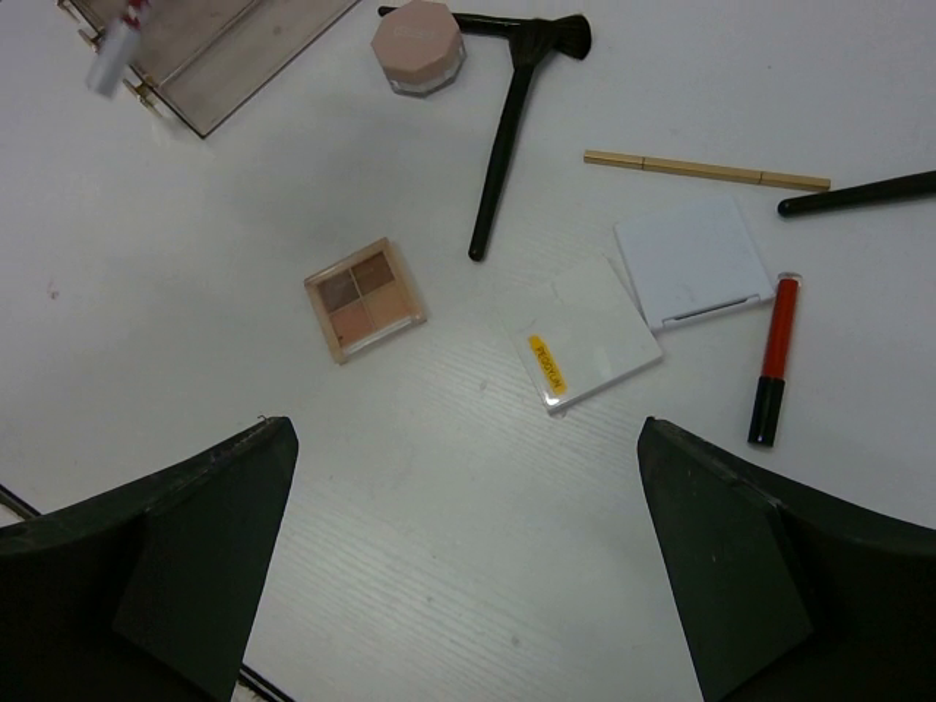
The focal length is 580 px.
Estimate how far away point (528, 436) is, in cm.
34.8
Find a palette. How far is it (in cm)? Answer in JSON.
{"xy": [366, 300], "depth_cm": 39.2}
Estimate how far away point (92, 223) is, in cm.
47.3
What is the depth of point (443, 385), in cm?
36.8
